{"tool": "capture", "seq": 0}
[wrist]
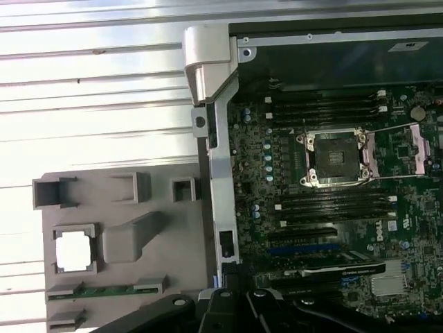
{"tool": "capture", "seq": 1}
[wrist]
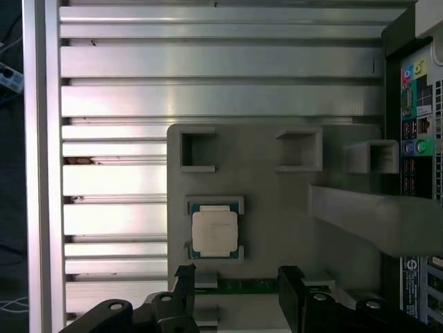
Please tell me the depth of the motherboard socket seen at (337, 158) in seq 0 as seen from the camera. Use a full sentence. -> The distance between the lens and the motherboard socket seen at (337, 158) in seq 0 is 359 mm.
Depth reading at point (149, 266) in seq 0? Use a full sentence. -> From the lens, point (149, 266) in seq 0 is about 362 mm away.
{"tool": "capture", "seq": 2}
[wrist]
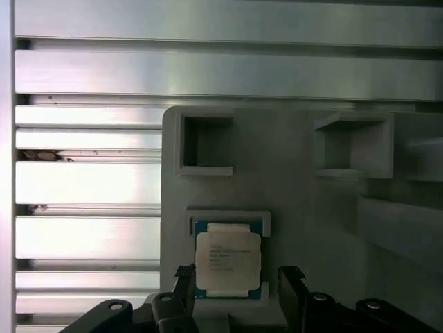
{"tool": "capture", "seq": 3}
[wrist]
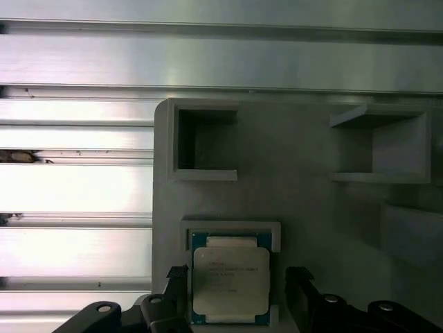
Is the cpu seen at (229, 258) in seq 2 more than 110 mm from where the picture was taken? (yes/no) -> yes
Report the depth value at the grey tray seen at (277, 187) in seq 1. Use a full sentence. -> The grey tray seen at (277, 187) in seq 1 has a depth from the camera of 274 mm.
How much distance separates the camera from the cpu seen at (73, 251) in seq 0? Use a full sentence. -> Seen from the camera, the cpu seen at (73, 251) in seq 0 lies at a depth of 346 mm.
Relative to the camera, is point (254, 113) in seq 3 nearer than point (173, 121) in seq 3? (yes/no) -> no
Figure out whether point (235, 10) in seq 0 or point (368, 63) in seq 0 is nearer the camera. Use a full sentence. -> Of point (368, 63) in seq 0 and point (235, 10) in seq 0, the shallower in depth is point (368, 63) in seq 0.
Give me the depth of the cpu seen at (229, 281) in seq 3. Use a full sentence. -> The estimated depth of the cpu seen at (229, 281) in seq 3 from the camera is 152 mm.
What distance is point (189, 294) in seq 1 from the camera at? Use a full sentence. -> The distance from the camera to point (189, 294) in seq 1 is 126 mm.
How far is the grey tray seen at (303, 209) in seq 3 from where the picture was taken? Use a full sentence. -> The grey tray seen at (303, 209) in seq 3 lies at roughly 167 mm from the camera.
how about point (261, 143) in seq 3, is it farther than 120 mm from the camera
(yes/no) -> yes
